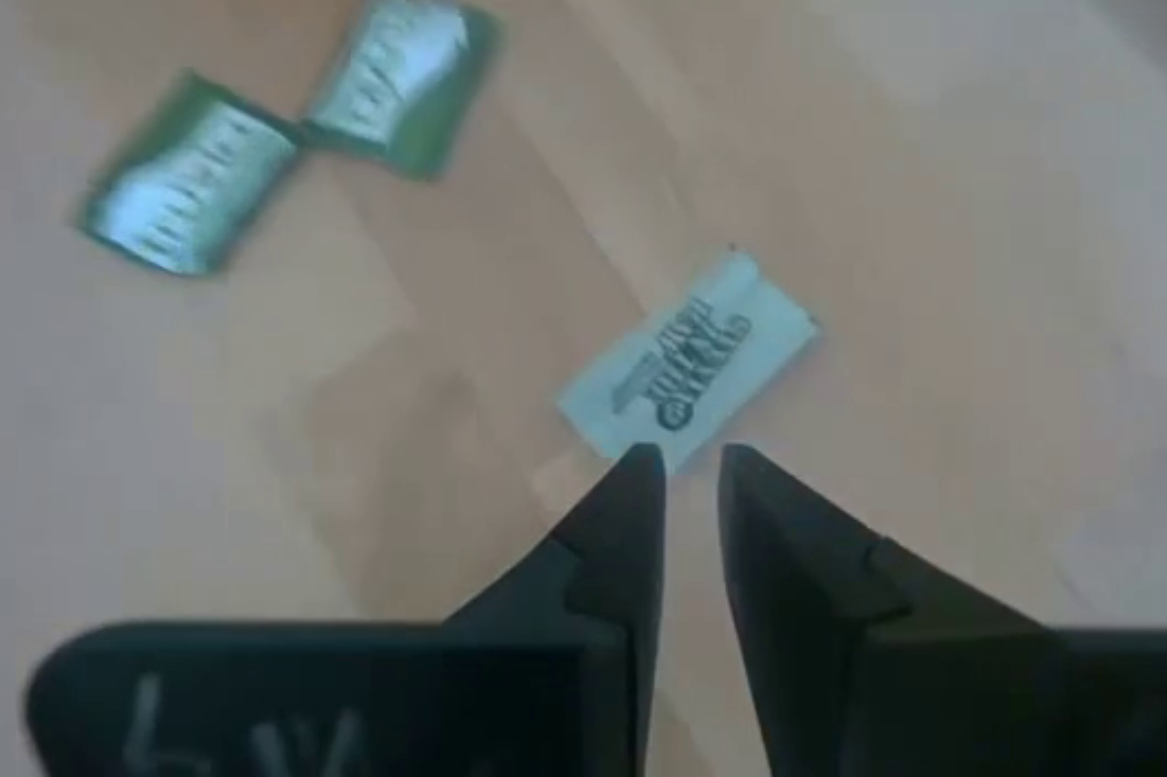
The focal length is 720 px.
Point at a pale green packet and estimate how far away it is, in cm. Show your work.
Pixel: (424, 41)
Endpoints: (339, 51), (467, 107)
Span in pixels = √((467 - 339)² + (107 - 51)²) = 140 px
Real span ≈ 3.9 cm
Depth = focal length × real span / span in pixels = 720 × 3.9 / 140 = 20.1 cm
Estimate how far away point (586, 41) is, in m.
0.200
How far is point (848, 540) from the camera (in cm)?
7.6
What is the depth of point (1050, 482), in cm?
17.2
